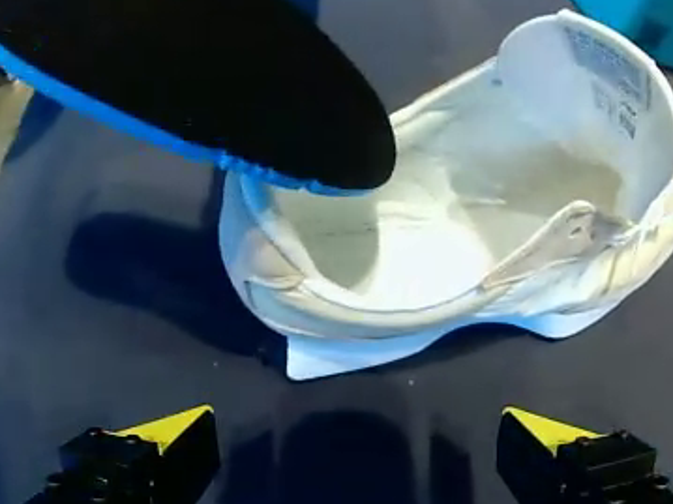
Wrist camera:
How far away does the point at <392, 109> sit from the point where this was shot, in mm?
It's about 276 millimetres away.

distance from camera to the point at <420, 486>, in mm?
Estimated at 178 millimetres.

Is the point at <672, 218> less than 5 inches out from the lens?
no

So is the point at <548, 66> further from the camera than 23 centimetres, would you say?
no

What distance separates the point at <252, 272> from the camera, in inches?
Roughly 4.9 inches.

